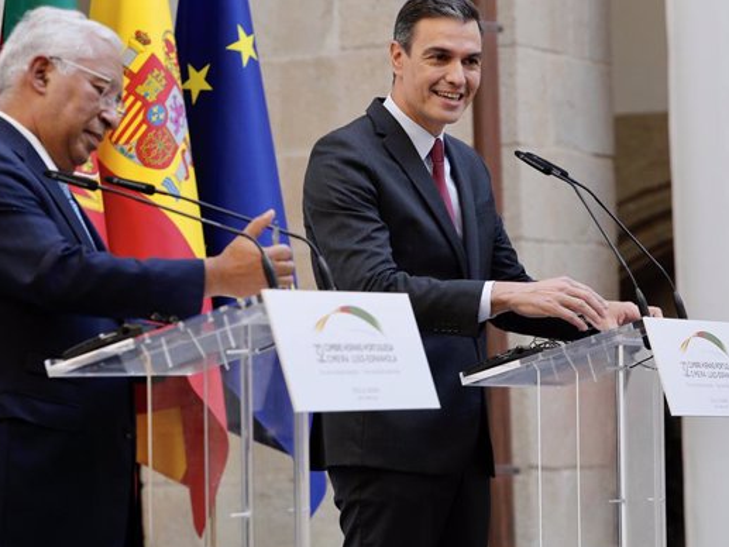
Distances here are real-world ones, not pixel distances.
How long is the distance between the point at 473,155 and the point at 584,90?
509 cm

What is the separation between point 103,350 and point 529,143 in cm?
682

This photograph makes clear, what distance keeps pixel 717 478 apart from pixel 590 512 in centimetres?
354

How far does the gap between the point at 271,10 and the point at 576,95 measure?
119 cm

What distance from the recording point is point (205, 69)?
36.2 feet

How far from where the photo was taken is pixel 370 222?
7.39m

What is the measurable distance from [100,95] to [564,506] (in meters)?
1.10

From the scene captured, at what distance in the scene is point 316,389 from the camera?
5649mm

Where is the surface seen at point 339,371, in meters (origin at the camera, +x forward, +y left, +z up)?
(5.76, 0.04, -0.15)

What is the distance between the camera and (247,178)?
1084cm

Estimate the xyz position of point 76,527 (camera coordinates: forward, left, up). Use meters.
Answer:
(6.41, 0.49, -0.43)

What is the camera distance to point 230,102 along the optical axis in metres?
10.9

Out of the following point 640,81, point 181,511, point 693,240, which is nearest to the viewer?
point 181,511

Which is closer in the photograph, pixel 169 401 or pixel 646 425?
pixel 169 401

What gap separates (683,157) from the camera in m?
10.9

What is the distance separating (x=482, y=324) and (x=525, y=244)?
487 centimetres

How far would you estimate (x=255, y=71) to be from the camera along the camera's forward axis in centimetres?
1101

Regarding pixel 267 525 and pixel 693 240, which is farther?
pixel 693 240

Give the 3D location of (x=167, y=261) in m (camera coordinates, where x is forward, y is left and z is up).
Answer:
(6.38, 0.33, 0.02)

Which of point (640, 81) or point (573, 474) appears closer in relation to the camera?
point (573, 474)

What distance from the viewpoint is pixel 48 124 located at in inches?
262

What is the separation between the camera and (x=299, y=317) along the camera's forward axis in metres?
5.76

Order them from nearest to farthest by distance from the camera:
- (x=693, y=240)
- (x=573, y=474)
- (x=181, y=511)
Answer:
(x=181, y=511) → (x=573, y=474) → (x=693, y=240)
